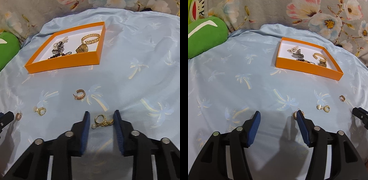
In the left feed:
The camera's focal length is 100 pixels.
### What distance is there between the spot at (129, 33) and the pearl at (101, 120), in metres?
0.252 metres

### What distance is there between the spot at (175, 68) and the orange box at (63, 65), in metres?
0.232 metres

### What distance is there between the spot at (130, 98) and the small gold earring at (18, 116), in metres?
0.210 metres

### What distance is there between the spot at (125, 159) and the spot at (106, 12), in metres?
0.454 metres

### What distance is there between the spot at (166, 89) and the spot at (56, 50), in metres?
0.289 metres

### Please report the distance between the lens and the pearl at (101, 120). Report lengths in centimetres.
12.7 centimetres

